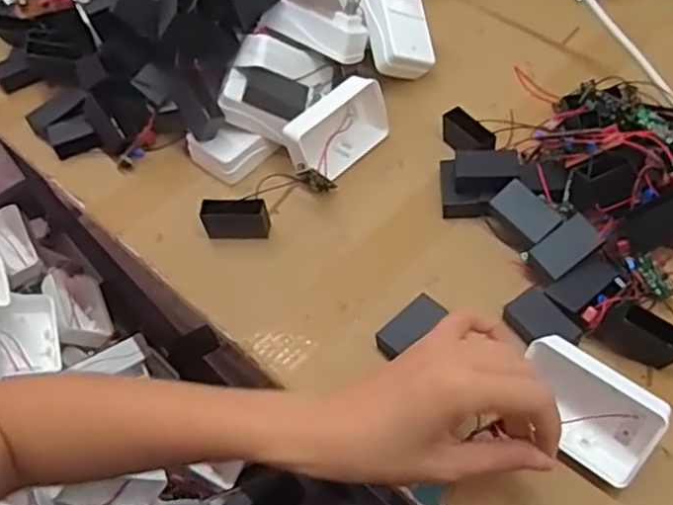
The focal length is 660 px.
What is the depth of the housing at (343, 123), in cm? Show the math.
Edges: (294, 167), (383, 96)
Actual size ≈ 9.4 cm
Apparent size = √((383 − 294)² + (167 − 96)²) = 114 px
Distance = focal length × actual size / apparent size = 660 × 9.4 / 114 = 54.4 cm
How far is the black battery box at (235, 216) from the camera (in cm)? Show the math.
Edges: (199, 218), (270, 218)
Actual size ≈ 5.5 cm
Apparent size = 270 − 199 = 71 px
Distance = focal length × actual size / apparent size = 660 × 5.5 / 71 = 51.1 cm
